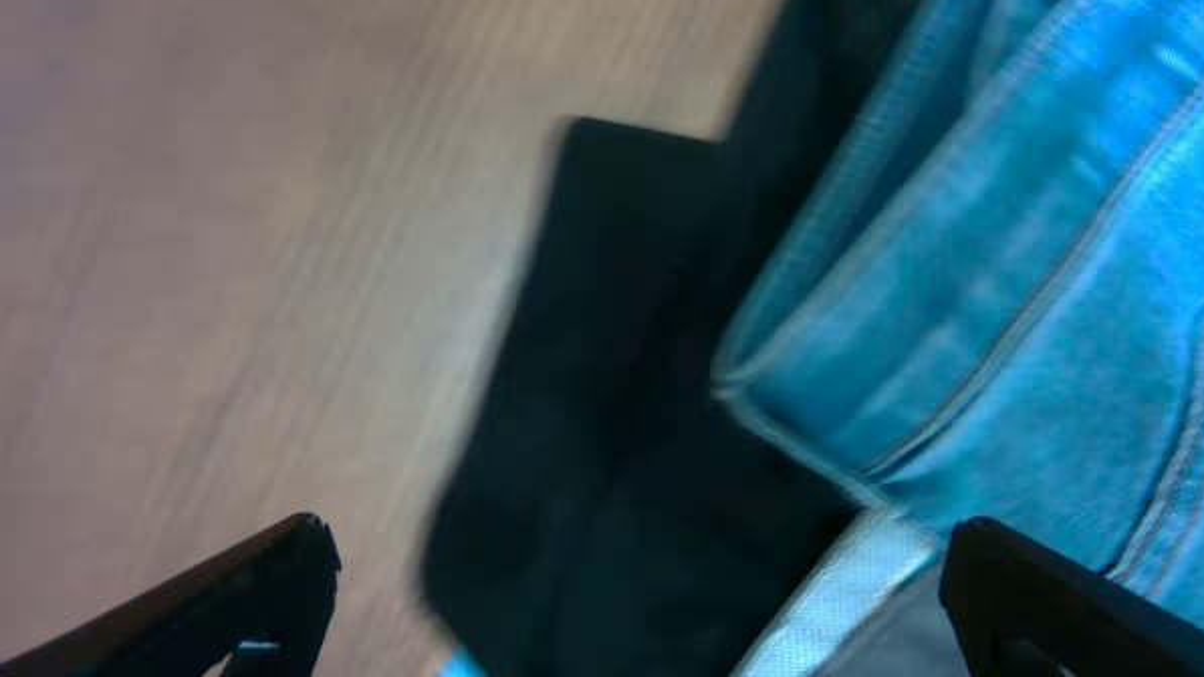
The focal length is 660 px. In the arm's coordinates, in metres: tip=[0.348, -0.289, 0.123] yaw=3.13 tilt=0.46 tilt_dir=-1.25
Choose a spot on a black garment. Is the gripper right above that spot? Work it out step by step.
Black garment: pixel (638, 528)
Where the gripper would land: (695, 429)
Error right in the image ≈ -0.018 m
Error up in the image ≈ -0.032 m
Image right, in the arm's axes = (cos(yaw), sin(yaw)) = (cos(3.13), sin(3.13)) = (-1.000, 0.012)
Image up, in the arm's axes = (-sin(yaw), cos(yaw)) = (-0.012, -1.000)
Move = error right × image right + error up × image up = -0.018 × (-1.000, 0.012) + (-0.032) × (-0.012, -1.000) = (0.018, 0.032) m
Goal = tip + move = (0.348, -0.289) + (0.018, 0.032) = (0.366, -0.257) m
Length of the move = √(0.018² + 0.032²) = 0.037 m
Lined up (within 0.02 m)? 0.037 ≥ 0.02, so no
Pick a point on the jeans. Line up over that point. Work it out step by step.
Jeans: pixel (1005, 351)
Where the gripper would land: (695, 429)
Error right in the image ≈ 0.085 m
Error up in the image ≈ 0.025 m
Image right, in the arm's axes = (cos(yaw), sin(yaw)) = (cos(3.13), sin(3.13)) = (-1.000, 0.012)
Image up, in the arm's axes = (-sin(yaw), cos(yaw)) = (-0.012, -1.000)
Move = error right × image right + error up × image up = 0.085 × (-1.000, 0.012) + 0.025 × (-0.012, -1.000) = (-0.085, -0.024) m
Goal = tip + move = (0.348, -0.289) + (-0.085, -0.024) = (0.263, -0.313) m
Length of the move = √((-0.085)² + (-0.024)²) = 0.088 m
Lined up already (within 0.02 m)? 0.088 ≥ 0.02, so no
